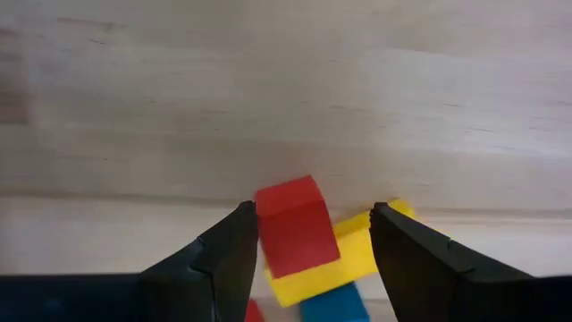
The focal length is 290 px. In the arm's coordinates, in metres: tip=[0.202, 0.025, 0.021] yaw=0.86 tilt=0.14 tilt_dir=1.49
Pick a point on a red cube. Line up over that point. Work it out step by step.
Red cube: pixel (295, 224)
Where the gripper would land: (313, 211)
Gap right in the picture ≈ -0.007 m
Gap up in the picture ≈ -0.005 m
Picture right, in the arm's axes = (cos(yaw), sin(yaw)) = (cos(0.86), sin(0.86)) = (0.652, 0.758)
Picture up, in the arm's axes = (-sin(yaw), cos(yaw)) = (-0.758, 0.652)
Move = gap right · picture right + gap up · picture up = -0.007 · (0.652, 0.758) + (-0.005) · (-0.758, 0.652) = (-0.001, -0.009) m
Target = tip + move = (0.202, 0.025) + (-0.001, -0.009) = (0.201, 0.016) m
Length of the move = √((-0.001)² + (-0.009)²) = 0.009 m
Lined up before moving (within 0.02 m)? 0.009 < 0.02, so yes
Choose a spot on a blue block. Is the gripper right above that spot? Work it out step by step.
Blue block: pixel (335, 303)
Where the gripper would land: (313, 211)
Gap right in the picture ≈ 0.014 m
Gap up in the picture ≈ -0.056 m
Picture right, in the arm's axes = (cos(yaw), sin(yaw)) = (cos(0.86), sin(0.86)) = (0.652, 0.758)
Picture up, in the arm's axes = (-sin(yaw), cos(yaw)) = (-0.758, 0.652)
Move = gap right · picture right + gap up · picture up = 0.014 · (0.652, 0.758) + (-0.056) · (-0.758, 0.652) = (0.052, -0.026) m
Target = tip + move = (0.202, 0.025) + (0.052, -0.026) = (0.254, -0.001) m
Length of the move = √(0.052² + (-0.026)²) = 0.058 m
Lined up (within 0.02 m)? 0.058 ≥ 0.02, so no
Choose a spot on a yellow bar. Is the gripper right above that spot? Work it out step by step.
Yellow bar: pixel (357, 253)
Where the gripper would land: (313, 211)
Gap right in the picture ≈ 0.025 m
Gap up in the picture ≈ -0.030 m
Picture right, in the arm's axes = (cos(yaw), sin(yaw)) = (cos(0.86), sin(0.86)) = (0.652, 0.758)
Picture up, in the arm's axes = (-sin(yaw), cos(yaw)) = (-0.758, 0.652)
Move = gap right · picture right + gap up · picture up = 0.025 · (0.652, 0.758) + (-0.030) · (-0.758, 0.652) = (0.039, -0.001) m
Target = tip + move = (0.202, 0.025) + (0.039, -0.001) = (0.241, 0.024) m
Length of the move = √(0.039² + (-0.001)²) = 0.039 m
Lined up (within 0.02 m)? 0.039 ≥ 0.02, so no
